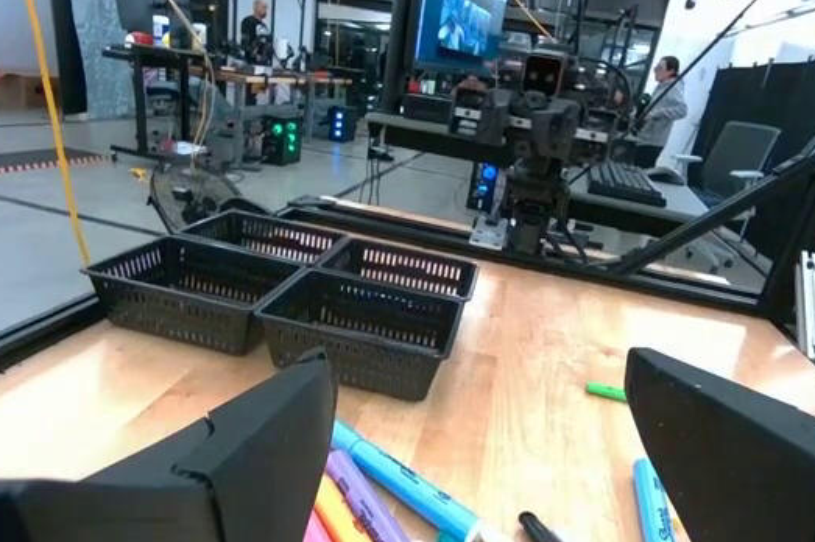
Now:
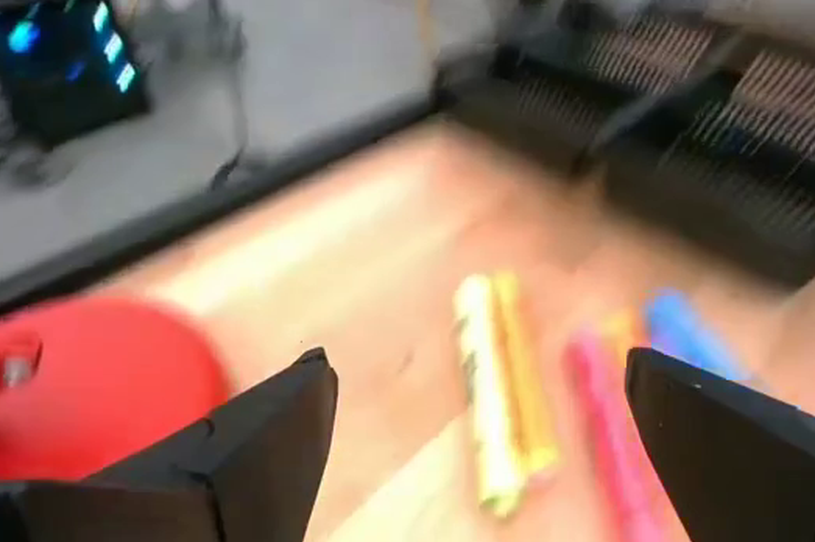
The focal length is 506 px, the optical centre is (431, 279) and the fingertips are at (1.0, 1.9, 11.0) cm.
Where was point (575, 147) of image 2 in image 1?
[241, 317]
